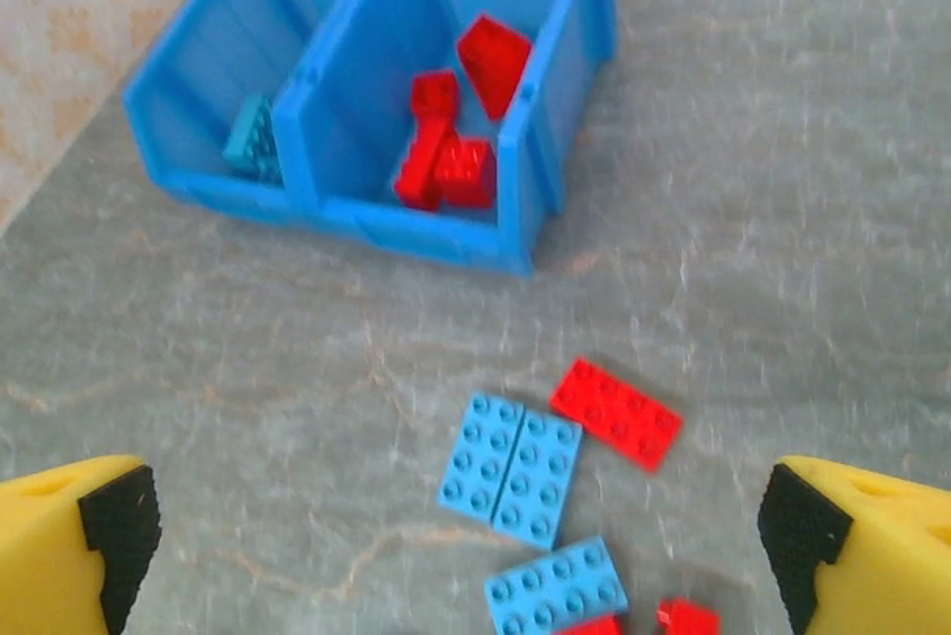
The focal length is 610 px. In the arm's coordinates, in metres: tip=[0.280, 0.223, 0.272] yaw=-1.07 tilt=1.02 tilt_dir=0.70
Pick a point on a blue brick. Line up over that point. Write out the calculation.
Blue brick: pixel (541, 469)
Spot straight below the gripper: (613, 573)
Gap right in the image ≈ -0.030 m
Gap up in the image ≈ 0.049 m
Image right, in the arm's axes = (cos(yaw), sin(yaw)) = (cos(-1.07), sin(-1.07)) = (0.480, -0.877)
Image up, in the arm's axes = (-sin(yaw), cos(yaw)) = (0.877, 0.480)
Move = gap right × image right + gap up × image up = -0.030 × (0.480, -0.877) + 0.049 × (0.877, 0.480) = (0.029, 0.050) m
Goal = tip + move = (0.280, 0.223) + (0.029, 0.050) = (0.309, 0.273) m
Length of the move = √(0.029² + 0.050²) = 0.058 m
Lined up to begin with (within 0.02 m)? 0.058 ≥ 0.02, so no
